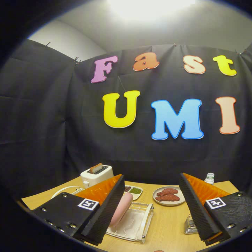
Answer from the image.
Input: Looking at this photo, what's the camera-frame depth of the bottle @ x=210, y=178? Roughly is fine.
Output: 36 centimeters
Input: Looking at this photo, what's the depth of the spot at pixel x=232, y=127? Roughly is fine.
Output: 51 centimeters
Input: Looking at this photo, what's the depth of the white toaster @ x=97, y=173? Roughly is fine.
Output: 56 centimeters
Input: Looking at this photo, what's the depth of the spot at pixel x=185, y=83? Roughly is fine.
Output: 67 centimeters
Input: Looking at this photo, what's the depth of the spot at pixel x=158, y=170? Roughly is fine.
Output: 70 centimeters
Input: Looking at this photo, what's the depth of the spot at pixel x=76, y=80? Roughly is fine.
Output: 102 centimeters
